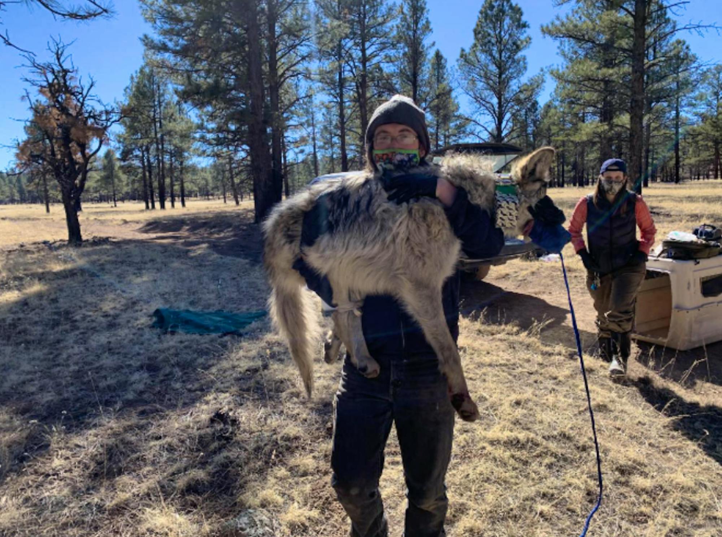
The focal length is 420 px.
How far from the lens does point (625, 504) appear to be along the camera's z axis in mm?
2713

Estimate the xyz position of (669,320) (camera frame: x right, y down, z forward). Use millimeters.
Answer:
(4300, 723, 5926)

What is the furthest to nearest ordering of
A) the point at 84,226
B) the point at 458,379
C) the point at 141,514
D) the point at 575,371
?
the point at 84,226, the point at 575,371, the point at 141,514, the point at 458,379

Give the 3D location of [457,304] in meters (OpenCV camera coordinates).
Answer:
(0.45, 0.17, 2.00)

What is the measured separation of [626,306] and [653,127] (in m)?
37.1

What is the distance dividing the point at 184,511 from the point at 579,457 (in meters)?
2.79

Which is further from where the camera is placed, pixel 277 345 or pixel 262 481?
pixel 277 345

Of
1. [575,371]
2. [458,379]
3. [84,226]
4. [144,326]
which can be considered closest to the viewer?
[458,379]

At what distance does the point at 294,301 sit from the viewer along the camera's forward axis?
2.34 metres

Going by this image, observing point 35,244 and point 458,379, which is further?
point 35,244

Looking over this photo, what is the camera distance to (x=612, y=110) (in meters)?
18.9

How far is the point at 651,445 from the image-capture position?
3.34 meters

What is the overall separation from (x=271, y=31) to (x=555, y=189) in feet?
124

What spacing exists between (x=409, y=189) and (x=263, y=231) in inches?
35.5

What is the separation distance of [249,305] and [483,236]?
6232 millimetres

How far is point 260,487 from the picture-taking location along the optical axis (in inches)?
114

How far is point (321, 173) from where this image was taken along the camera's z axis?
4422 cm

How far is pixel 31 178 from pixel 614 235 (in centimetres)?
2091

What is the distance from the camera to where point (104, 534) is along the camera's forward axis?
251 cm

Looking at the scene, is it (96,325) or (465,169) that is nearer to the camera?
(465,169)

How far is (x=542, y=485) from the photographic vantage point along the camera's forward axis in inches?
113

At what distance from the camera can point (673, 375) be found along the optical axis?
15.1ft

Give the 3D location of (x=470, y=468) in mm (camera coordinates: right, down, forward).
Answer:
(793, 1442, 3064)
